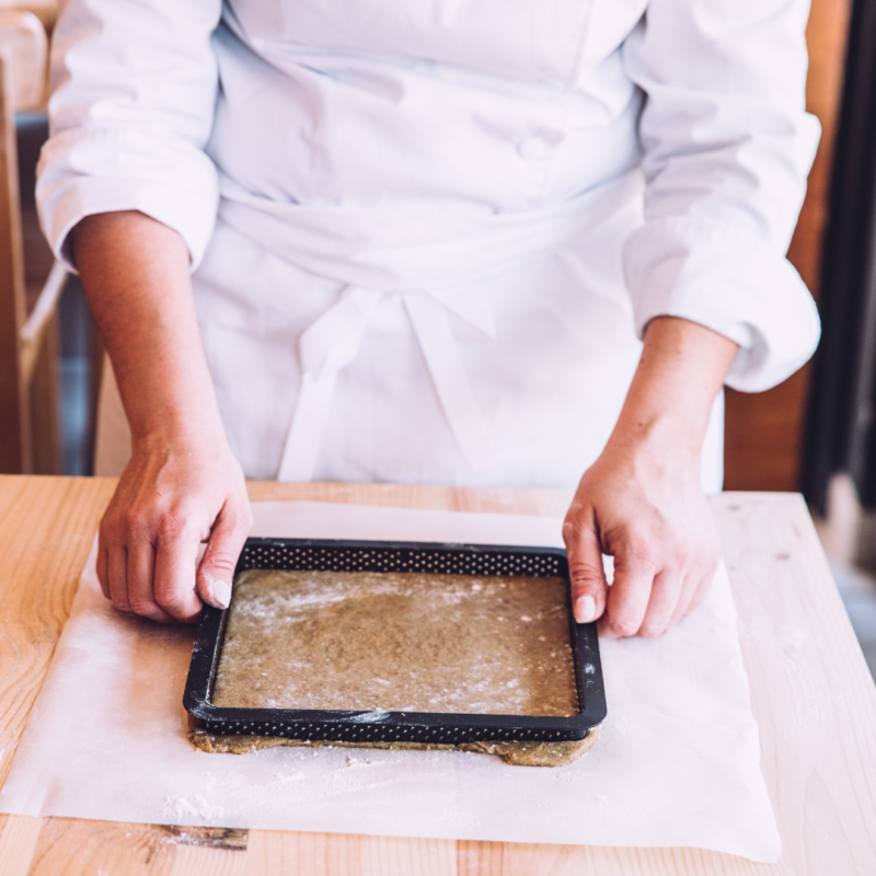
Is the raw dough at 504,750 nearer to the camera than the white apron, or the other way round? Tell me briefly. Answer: The raw dough, it seems.
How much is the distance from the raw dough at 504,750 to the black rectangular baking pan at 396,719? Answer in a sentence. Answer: They're about 6 cm apart.
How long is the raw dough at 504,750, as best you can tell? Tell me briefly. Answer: 21 cm end to end.
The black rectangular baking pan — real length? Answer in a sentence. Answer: My estimate is 22 cm.
